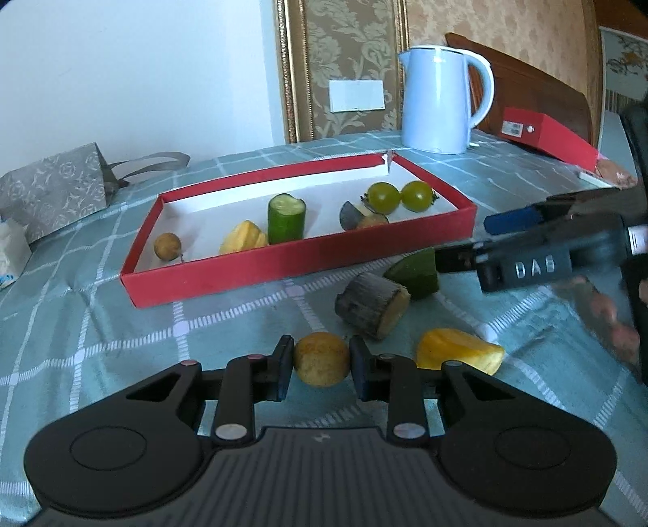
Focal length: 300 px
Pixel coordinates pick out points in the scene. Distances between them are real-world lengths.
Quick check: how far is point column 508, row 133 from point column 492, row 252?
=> 0.795m
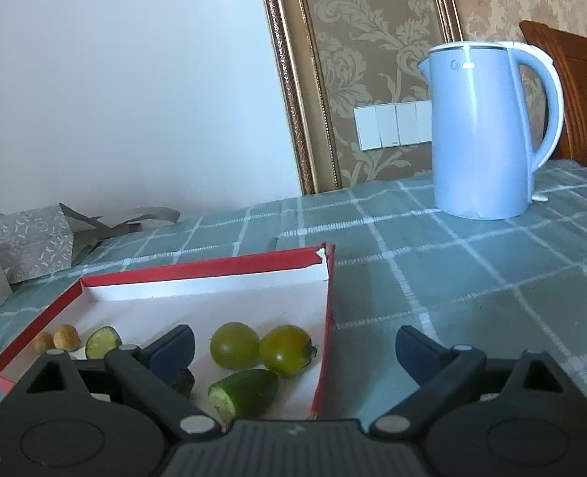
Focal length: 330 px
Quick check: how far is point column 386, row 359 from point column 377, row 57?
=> 0.597m
